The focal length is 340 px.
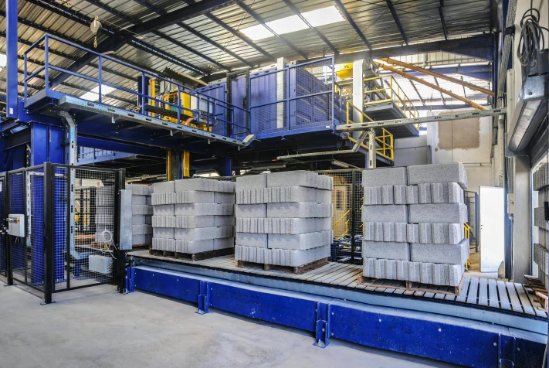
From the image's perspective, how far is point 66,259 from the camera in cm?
772

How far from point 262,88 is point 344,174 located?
4920 millimetres

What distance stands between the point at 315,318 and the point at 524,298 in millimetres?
2746

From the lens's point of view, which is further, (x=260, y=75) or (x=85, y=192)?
(x=260, y=75)

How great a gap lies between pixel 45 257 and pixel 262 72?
8430mm

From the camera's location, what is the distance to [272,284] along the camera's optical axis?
18.6ft

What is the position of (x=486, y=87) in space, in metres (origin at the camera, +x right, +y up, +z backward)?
(12.98, 5.91, -20.71)

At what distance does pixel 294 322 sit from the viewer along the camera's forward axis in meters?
5.07

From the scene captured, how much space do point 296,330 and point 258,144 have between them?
24.7 feet

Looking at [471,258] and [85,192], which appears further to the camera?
[471,258]

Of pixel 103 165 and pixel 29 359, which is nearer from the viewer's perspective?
pixel 29 359

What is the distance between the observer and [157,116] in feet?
41.5

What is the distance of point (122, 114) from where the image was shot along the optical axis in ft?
24.9

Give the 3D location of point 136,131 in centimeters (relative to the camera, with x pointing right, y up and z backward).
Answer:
(-383, 147, -944)

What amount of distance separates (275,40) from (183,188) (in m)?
9.44

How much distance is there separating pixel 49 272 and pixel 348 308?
5579 mm

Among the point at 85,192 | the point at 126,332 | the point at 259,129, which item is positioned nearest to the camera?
the point at 126,332

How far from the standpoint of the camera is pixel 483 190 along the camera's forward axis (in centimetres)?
828

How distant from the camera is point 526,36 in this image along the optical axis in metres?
2.60

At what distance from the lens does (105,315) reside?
5871mm

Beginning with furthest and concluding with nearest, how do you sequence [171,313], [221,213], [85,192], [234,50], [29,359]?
[234,50]
[85,192]
[221,213]
[171,313]
[29,359]

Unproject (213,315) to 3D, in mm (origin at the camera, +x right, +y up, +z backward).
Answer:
(-1052, -2265, -5916)

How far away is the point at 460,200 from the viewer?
487 cm
